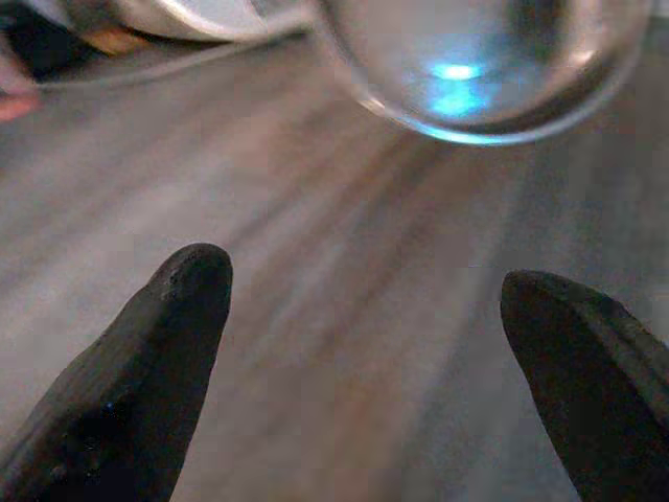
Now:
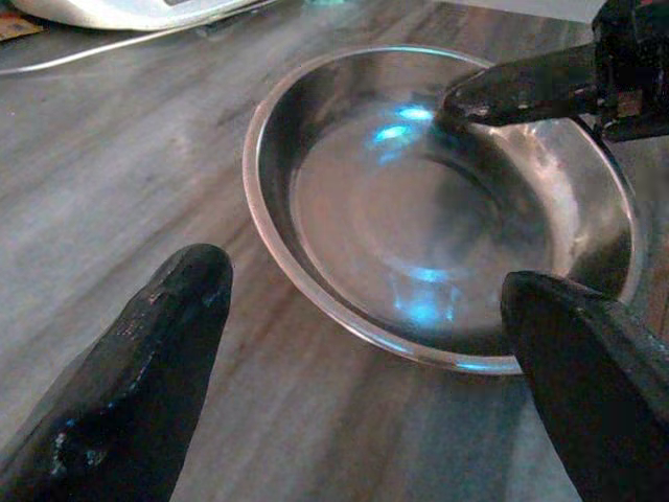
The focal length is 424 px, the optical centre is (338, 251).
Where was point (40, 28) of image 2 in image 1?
[147, 43]
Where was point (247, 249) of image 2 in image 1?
[326, 243]
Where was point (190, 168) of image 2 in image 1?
[276, 169]
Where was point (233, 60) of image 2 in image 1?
[314, 68]
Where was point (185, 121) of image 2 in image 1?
[271, 126]
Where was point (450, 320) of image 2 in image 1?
hidden
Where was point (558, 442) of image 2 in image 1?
on the gripper
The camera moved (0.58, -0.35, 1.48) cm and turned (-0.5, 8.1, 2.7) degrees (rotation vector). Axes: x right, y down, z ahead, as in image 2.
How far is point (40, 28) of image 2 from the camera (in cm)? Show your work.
Same point in image 1: (147, 43)
Lens distortion: small
Without the rotation = (147, 43) rotated by (0.5, -8.1, -2.7) degrees = (57, 33)
Shift in x = 57 - 40 = 17 px
Pixels from centre = 57 - 338 = -281 px
Depth = (focal length × move right - pixels from centre × move ahead) / shift = (424 × 0.58 - (-281) × 1.48) / 17 = (245.92 - (-415.88)) / 17 = 661.8 / 17 = 38.9 cm
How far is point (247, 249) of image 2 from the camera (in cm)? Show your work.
Same point in image 1: (326, 243)
Lens distortion: small
Without the rotation = (326, 243) rotated by (0.5, -8.1, -2.7) degrees = (265, 241)
Shift in x = 265 - 247 = 18 px
Pixels from centre = 265 - 338 = -73 px
Depth = (focal length × move right - pixels from centre × move ahead) / shift = (424 × 0.58 - (-73) × 1.48) / 18 = (245.92 - (-108.04)) / 18 = 353.96 / 18 = 19.7 cm
